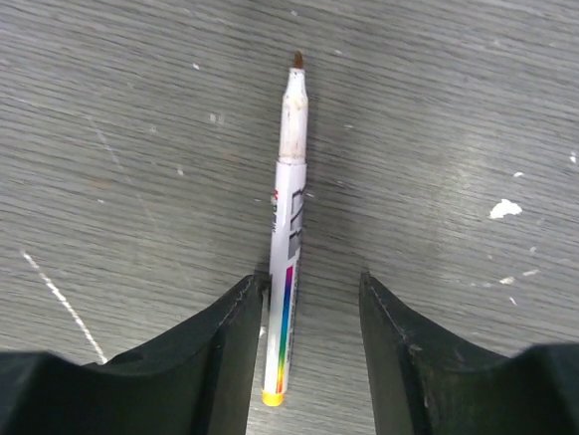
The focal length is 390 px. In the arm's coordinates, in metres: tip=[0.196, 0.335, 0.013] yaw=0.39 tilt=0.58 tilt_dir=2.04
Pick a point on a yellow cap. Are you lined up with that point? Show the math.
Yellow cap: at (271, 399)
Where the gripper would land: (307, 280)
Offset right in the picture ≈ -0.015 m
Offset up in the picture ≈ -0.051 m
Picture right, in the arm's axes = (cos(yaw), sin(yaw)) = (cos(0.39), sin(0.39)) = (0.925, 0.380)
Picture up, in the arm's axes = (-sin(yaw), cos(yaw)) = (-0.380, 0.925)
Move = offset right × picture right + offset up × picture up = -0.015 × (0.925, 0.380) + (-0.051) × (-0.380, 0.925) = (0.006, -0.053) m
New position = tip + move = (0.196, 0.335) + (0.006, -0.053) = (0.202, 0.282) m
Length of the move = √(0.006² + (-0.053)²) = 0.053 m
Lined up (within 0.02 m)? 0.053 ≥ 0.02, so no
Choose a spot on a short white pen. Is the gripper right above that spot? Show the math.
Short white pen: at (289, 196)
Where the gripper would land: (307, 280)
Offset right in the picture ≈ -0.005 m
Offset up in the picture ≈ 0.035 m
Picture right, in the arm's axes = (cos(yaw), sin(yaw)) = (cos(0.39), sin(0.39)) = (0.925, 0.380)
Picture up, in the arm's axes = (-sin(yaw), cos(yaw)) = (-0.380, 0.925)
Move = offset right × picture right + offset up × picture up = -0.005 × (0.925, 0.380) + 0.035 × (-0.380, 0.925) = (-0.018, 0.030) m
New position = tip + move = (0.196, 0.335) + (-0.018, 0.030) = (0.178, 0.365) m
Length of the move = √((-0.018)² + 0.030²) = 0.035 m
Lined up (within 0.02 m)? 0.035 ≥ 0.02, so no
